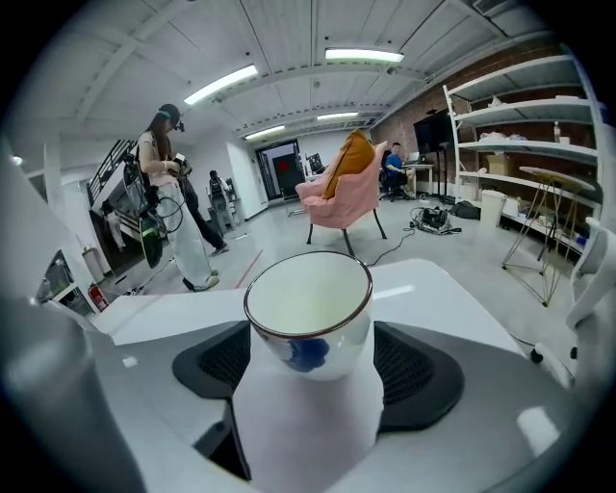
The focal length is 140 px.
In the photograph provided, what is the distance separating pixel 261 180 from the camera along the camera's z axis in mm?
5333

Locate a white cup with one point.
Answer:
(310,317)

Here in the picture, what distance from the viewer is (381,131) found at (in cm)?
392.1

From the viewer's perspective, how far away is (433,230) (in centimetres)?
114.1

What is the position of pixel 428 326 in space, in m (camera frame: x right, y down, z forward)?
(0.128, 0.081, 0.117)

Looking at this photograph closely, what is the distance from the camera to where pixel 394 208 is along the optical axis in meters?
2.204

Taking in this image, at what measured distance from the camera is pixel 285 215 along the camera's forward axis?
333.5 cm

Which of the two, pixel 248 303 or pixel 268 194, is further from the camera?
pixel 268 194

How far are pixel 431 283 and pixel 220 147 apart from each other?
189.15 inches

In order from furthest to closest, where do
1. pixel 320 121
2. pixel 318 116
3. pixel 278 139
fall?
pixel 278 139, pixel 320 121, pixel 318 116

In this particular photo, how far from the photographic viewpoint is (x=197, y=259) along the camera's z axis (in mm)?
1031

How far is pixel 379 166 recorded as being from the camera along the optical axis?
98.9 cm

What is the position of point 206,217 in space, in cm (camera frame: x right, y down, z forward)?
(-311.0, -102.2, 390.2)

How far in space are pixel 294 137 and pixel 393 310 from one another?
19.399 ft

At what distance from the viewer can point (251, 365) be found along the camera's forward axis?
12.2 cm

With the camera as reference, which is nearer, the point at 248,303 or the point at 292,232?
the point at 248,303

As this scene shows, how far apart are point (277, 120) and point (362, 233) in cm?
444.8

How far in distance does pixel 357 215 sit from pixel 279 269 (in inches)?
42.03
